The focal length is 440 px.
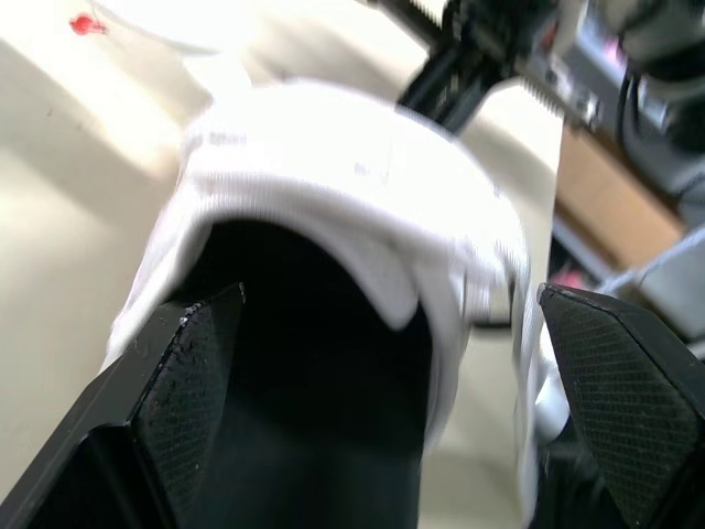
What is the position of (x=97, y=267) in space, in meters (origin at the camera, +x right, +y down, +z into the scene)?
(-0.078, 0.001, 0.131)

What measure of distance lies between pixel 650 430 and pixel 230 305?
0.242 ft

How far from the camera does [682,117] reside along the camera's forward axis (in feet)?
1.02

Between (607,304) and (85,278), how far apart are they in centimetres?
13.5

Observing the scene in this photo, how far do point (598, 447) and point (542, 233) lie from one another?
0.25m

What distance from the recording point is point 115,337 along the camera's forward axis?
0.298ft

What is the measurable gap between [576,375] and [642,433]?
0.065 ft

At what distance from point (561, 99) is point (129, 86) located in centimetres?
18.5

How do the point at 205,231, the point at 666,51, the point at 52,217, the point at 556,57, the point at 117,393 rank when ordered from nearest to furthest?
the point at 117,393 → the point at 205,231 → the point at 52,217 → the point at 556,57 → the point at 666,51

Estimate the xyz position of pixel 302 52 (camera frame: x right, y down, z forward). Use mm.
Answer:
(-32, -130, 264)

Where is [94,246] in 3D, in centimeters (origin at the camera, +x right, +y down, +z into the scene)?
(-8.1, -0.6, 13.4)

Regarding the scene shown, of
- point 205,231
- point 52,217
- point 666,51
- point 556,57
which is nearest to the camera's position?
point 205,231

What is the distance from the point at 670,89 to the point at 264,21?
0.876 feet

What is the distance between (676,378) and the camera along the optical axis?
0.198 ft

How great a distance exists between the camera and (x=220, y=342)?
8.3cm

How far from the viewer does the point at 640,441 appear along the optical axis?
2.55 inches

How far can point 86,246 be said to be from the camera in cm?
13.3

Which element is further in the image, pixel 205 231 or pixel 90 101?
pixel 90 101

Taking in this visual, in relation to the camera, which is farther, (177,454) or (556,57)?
(556,57)

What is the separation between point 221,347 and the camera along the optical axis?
84 millimetres

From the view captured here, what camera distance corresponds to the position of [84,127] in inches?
6.13

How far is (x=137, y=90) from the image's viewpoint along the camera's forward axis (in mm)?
179

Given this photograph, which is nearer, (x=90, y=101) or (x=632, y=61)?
(x=90, y=101)
